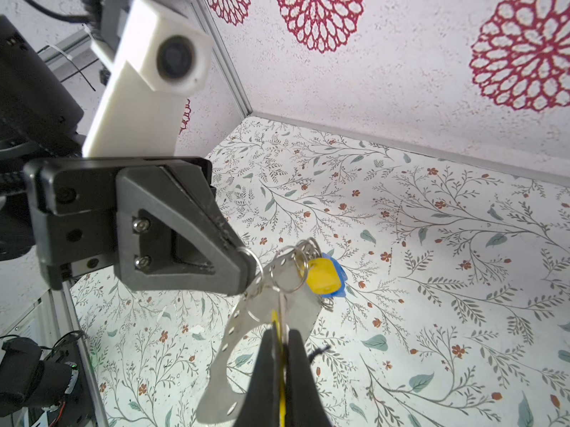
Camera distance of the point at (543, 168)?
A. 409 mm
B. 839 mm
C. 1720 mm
A
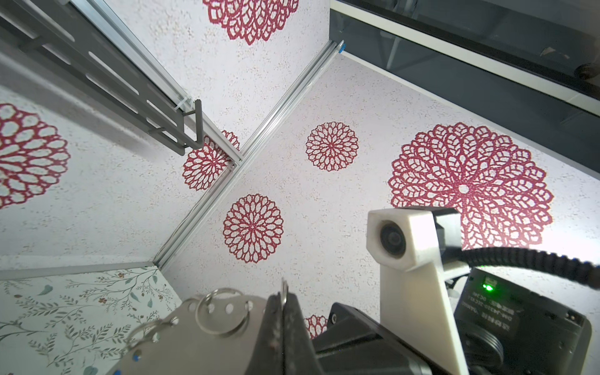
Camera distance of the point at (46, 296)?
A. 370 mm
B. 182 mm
A
